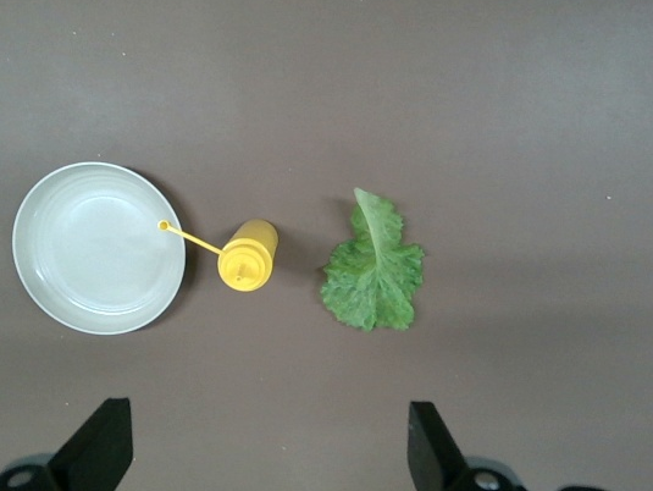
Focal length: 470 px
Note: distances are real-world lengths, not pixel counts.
distance point [407, 468] to point [494, 169]: 38 cm
point [78, 340] depth estimate: 56 cm
viewer distance to point [454, 121]: 53 cm
